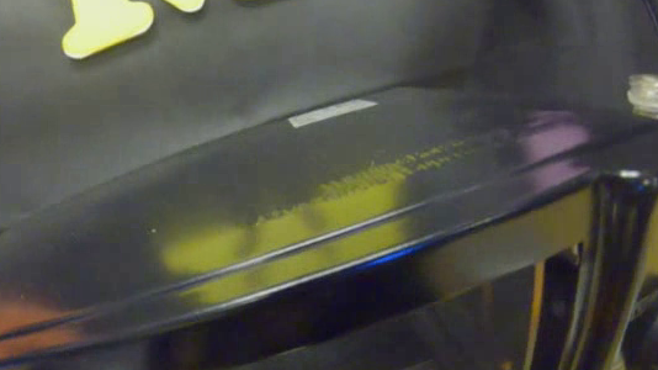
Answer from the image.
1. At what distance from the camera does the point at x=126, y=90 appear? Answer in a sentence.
The depth of the point at x=126, y=90 is 40.6 cm.
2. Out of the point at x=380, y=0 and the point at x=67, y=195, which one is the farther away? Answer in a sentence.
Of the point at x=380, y=0 and the point at x=67, y=195, the one with the larger depth is the point at x=380, y=0.
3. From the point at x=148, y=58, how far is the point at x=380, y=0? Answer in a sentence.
The point at x=380, y=0 lies at a distance from the point at x=148, y=58 of about 29.9 cm.
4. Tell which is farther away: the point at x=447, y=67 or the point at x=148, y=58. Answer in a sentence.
Seen from the camera, of the point at x=447, y=67 and the point at x=148, y=58 the further one is the point at x=447, y=67.
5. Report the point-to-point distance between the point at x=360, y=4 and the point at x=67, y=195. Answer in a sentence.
Taking depth into account, the point at x=360, y=4 and the point at x=67, y=195 are 45.1 cm apart.
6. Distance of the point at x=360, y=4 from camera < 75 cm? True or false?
true
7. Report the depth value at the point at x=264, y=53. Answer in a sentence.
The point at x=264, y=53 is at a depth of 44.1 cm.
